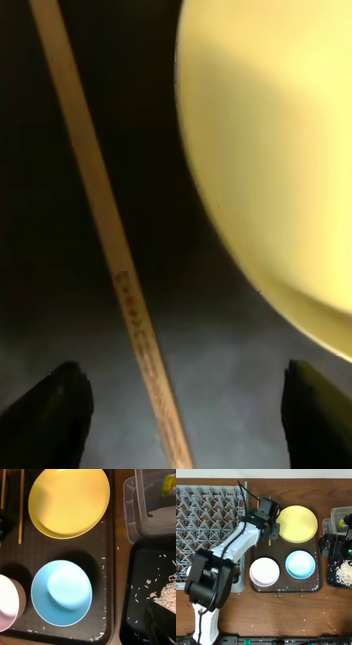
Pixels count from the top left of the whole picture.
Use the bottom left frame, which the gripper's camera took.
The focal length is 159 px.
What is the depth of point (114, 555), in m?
0.314
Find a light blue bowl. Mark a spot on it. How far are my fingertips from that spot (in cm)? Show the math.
Where the fingertips would meet: pixel (67, 614), depth ~ 9.5 cm
Light blue bowl: pixel (61, 591), depth ~ 33.6 cm
Ahead = object depth - fingertip depth = 33.6 - 9.5 = 24.1 cm
Right of the fingertips ~ -1.3 cm
Down from the fingertips ~ 3.8 cm
Total distance = sqrt(ahead**2 + right**2 + down**2) = sqrt(24.1**2 + (-1.3)**2 + 3.8**2) = 24.4 cm
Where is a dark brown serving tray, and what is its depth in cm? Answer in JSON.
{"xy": [105, 567], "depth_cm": 31.6}
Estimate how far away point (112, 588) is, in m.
0.305
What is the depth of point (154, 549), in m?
0.291
